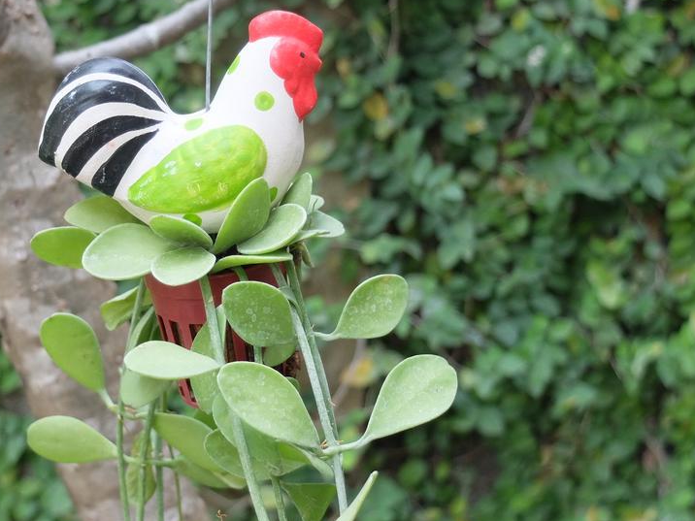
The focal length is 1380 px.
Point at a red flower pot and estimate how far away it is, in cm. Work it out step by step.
Pixel: (192, 318)
Edge pixels: (150, 296), (296, 362)
Size in pixels = √((296 - 150)² + (362 - 296)²) = 160 px
Actual size ≈ 6.3 cm
Depth = focal length · actual size / size in pixels = 1380 · 6.3 / 160 = 54.3 cm
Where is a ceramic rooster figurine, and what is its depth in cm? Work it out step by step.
Pixel: (188, 146)
Edge pixels: (43, 161), (315, 93)
Size in pixels = √((315 - 43)² + (161 - 93)²) = 280 px
Actual size ≈ 10.8 cm
Depth = focal length · actual size / size in pixels = 1380 · 10.8 / 280 = 53.2 cm
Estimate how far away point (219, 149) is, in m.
0.525
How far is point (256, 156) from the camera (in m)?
0.528
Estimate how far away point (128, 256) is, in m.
0.523
